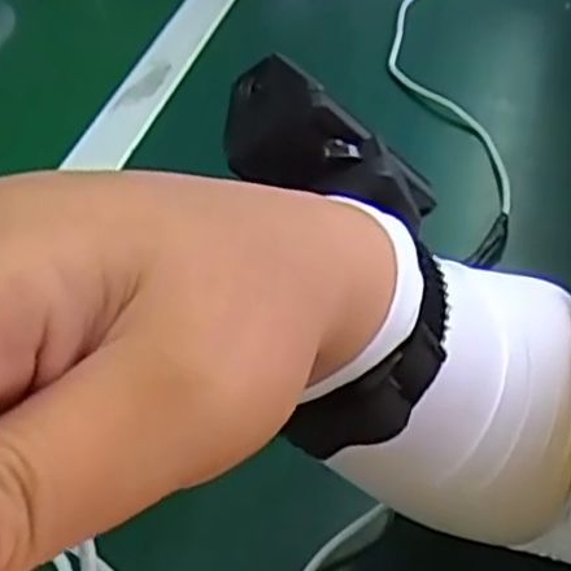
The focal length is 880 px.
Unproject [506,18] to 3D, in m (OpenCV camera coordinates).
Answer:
(0.172, -0.207, 0.670)

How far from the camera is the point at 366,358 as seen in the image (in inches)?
8.19

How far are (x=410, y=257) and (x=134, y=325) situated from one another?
101mm

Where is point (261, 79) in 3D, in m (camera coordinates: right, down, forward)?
(-0.007, -0.057, 0.240)

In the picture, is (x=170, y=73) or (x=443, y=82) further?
(x=170, y=73)

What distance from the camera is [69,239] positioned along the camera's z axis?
12.6cm

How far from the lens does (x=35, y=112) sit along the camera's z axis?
0.881 metres

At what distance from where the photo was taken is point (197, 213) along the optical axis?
149mm

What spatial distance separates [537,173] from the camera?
529mm

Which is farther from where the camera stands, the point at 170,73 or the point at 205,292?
the point at 170,73

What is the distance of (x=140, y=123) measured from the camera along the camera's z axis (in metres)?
0.627

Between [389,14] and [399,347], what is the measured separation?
572 mm

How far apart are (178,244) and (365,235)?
0.077 m

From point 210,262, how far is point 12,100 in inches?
31.23

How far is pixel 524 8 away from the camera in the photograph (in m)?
0.689

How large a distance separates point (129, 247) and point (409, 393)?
0.367 ft

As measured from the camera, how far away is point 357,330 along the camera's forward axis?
0.654 feet

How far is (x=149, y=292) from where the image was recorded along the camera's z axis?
0.132m

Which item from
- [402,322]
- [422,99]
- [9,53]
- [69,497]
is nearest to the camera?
[69,497]

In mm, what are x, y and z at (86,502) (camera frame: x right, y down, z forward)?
(-27, 30, 123)

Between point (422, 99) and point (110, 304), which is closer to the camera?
point (110, 304)

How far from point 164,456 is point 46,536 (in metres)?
0.019

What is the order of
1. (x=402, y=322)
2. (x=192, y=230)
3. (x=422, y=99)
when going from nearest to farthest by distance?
(x=192, y=230)
(x=402, y=322)
(x=422, y=99)
